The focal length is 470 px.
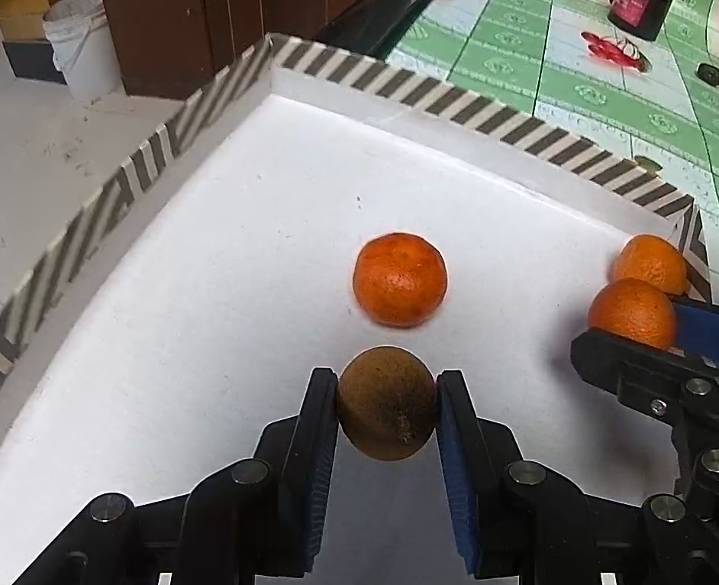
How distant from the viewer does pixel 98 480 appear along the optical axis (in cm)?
12.7

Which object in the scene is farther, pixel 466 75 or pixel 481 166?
pixel 466 75

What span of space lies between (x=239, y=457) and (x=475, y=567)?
9.0cm

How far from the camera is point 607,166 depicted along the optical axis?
0.186 metres

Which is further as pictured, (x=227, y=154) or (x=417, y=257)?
(x=227, y=154)

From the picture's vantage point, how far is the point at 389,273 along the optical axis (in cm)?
15.0

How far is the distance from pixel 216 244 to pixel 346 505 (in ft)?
0.352

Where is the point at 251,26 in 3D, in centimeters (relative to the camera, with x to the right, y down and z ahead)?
(-34.4, -81.4, 125.8)

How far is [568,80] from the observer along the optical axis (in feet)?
0.938

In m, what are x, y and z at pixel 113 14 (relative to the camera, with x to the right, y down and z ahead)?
(-0.819, -0.891, 1.182)

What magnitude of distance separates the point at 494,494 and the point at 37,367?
148 mm

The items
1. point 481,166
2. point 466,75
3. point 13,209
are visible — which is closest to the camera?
point 481,166

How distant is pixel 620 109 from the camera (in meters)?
0.271

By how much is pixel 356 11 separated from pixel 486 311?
10.85 inches

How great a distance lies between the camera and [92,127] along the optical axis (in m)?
1.377

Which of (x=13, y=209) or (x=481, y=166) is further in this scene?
(x=13, y=209)

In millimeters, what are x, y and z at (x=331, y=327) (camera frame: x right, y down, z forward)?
(-10, 12, 165)

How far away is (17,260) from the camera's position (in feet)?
3.555

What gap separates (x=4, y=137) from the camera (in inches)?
53.99

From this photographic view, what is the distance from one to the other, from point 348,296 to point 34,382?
12.1 centimetres

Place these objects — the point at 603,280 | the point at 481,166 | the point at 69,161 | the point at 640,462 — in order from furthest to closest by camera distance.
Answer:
the point at 69,161, the point at 481,166, the point at 603,280, the point at 640,462

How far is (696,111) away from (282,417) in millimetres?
375

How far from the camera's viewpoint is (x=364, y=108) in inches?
8.41
